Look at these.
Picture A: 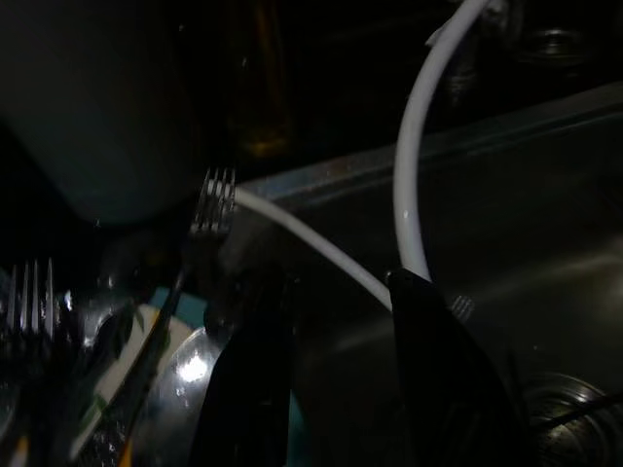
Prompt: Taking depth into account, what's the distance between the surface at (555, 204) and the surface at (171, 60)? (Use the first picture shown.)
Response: Approx. 15.4 inches.

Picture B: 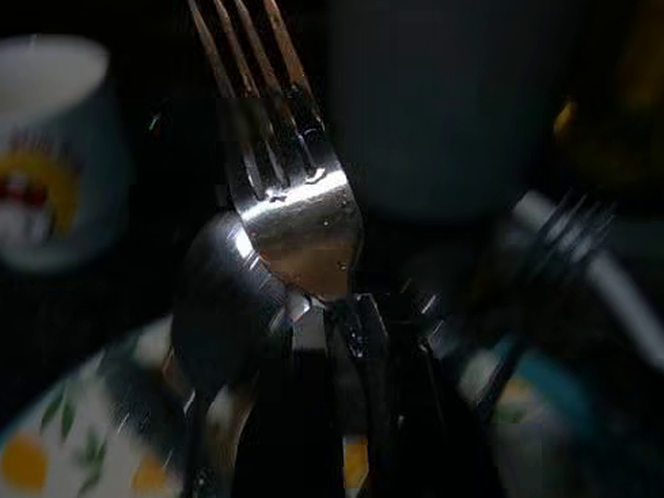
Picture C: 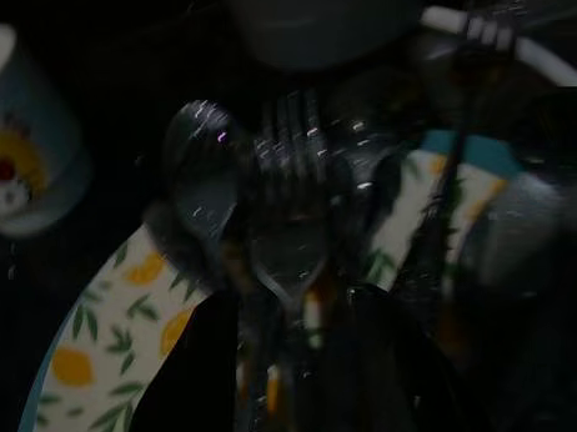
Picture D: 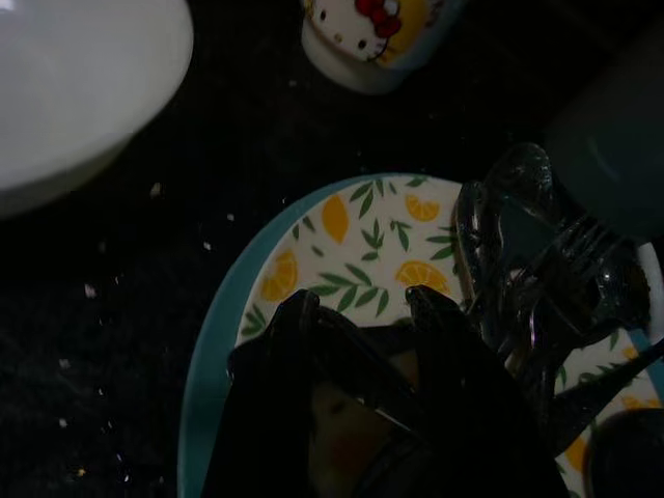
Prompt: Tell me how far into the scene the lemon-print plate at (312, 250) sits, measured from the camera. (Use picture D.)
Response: Approx. 6.1 inches.

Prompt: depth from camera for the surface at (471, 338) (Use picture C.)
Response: Approx. 5.2 inches.

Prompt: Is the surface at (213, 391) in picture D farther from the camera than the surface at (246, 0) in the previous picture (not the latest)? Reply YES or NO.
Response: NO.

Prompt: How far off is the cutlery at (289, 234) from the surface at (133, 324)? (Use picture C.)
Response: Approx. 2.8 inches.

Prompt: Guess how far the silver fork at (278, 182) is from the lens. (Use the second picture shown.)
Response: Approx. 4.9 inches.

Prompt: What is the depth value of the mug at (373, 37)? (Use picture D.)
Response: Approx. 8.3 inches.

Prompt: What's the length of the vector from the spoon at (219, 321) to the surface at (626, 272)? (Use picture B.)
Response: Approx. 9.4 inches.

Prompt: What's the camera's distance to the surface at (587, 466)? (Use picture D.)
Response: Approx. 6.3 inches.

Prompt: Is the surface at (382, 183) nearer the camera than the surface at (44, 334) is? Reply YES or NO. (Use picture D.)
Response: NO.

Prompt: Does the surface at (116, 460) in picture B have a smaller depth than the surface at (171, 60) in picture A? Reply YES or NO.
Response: YES.

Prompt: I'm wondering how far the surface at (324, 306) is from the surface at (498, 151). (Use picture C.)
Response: Approx. 3.4 inches.

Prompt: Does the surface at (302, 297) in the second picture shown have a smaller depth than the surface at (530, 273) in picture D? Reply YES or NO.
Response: YES.

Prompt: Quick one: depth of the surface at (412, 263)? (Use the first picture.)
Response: Approx. 7.3 inches.

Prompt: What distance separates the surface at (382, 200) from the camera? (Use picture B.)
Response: Approx. 11.4 inches.

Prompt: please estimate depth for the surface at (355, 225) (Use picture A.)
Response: Approx. 13.5 inches.

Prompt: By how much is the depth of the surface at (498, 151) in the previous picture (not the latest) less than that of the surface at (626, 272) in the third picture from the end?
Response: 4.2 inches.

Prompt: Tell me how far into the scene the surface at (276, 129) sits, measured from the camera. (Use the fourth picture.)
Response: Approx. 7.9 inches.

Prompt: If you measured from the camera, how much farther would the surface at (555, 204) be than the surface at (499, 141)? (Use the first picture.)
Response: Approx. 2.6 inches.

